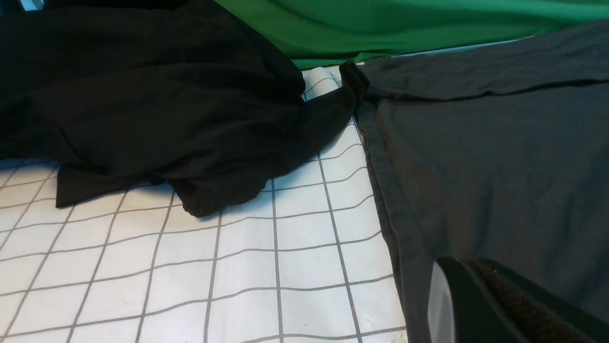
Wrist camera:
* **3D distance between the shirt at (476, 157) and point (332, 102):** 0.17 m
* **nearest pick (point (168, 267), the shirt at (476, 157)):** Point (168, 267)
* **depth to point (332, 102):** 0.49 m
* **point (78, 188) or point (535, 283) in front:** Point (535, 283)
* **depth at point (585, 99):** 0.44 m
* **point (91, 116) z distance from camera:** 0.38 m
